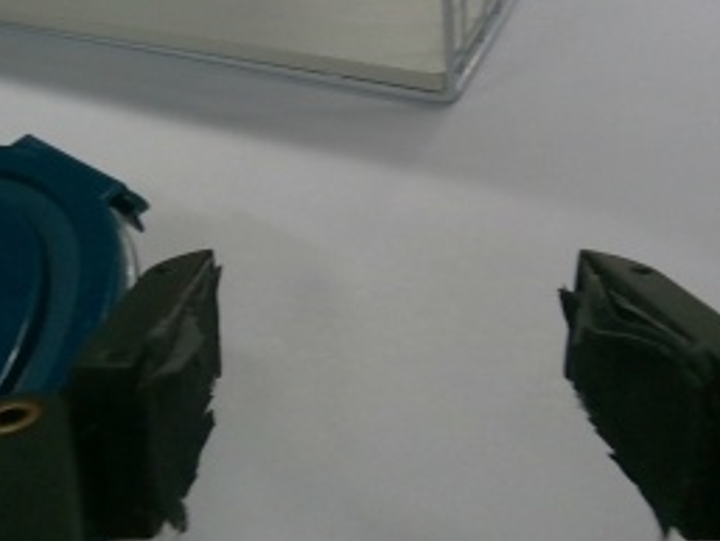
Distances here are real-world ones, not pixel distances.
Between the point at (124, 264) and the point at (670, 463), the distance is 128 millimetres.
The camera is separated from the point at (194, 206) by 259 millimetres.
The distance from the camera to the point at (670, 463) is 78 millimetres.
